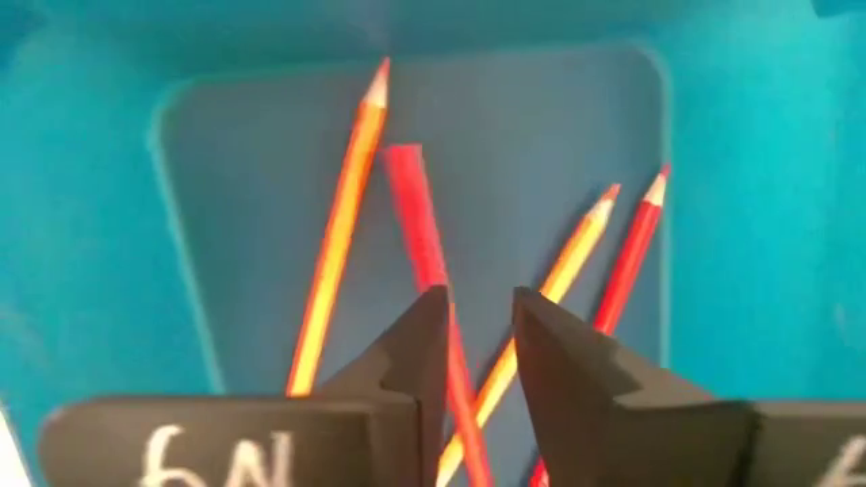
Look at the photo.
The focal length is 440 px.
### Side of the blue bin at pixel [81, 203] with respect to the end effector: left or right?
left

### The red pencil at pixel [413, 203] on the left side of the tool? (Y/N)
Y

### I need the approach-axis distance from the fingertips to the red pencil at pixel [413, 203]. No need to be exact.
around 4 centimeters

